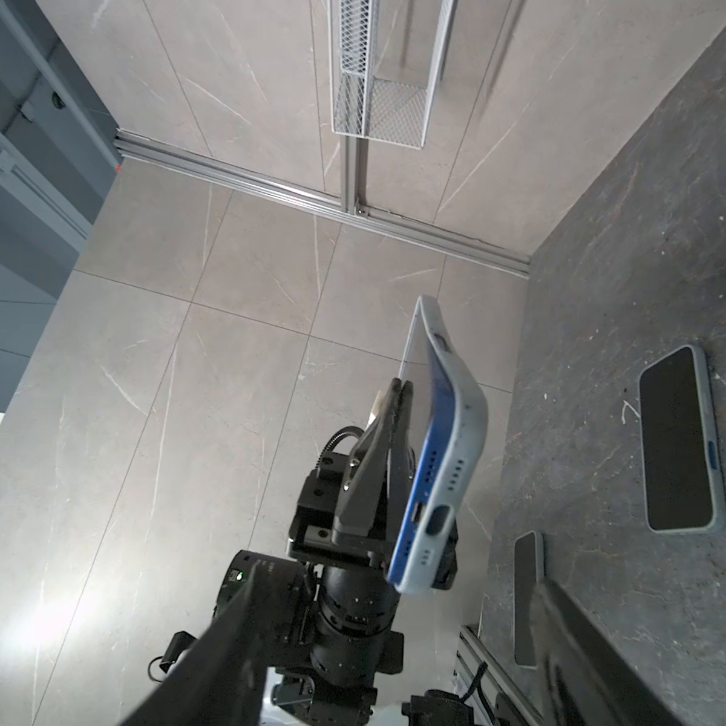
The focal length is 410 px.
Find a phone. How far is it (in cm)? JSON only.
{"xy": [679, 429], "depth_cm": 35.2}
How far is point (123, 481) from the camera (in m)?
0.751
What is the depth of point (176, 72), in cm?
69.5
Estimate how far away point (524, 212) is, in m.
0.814
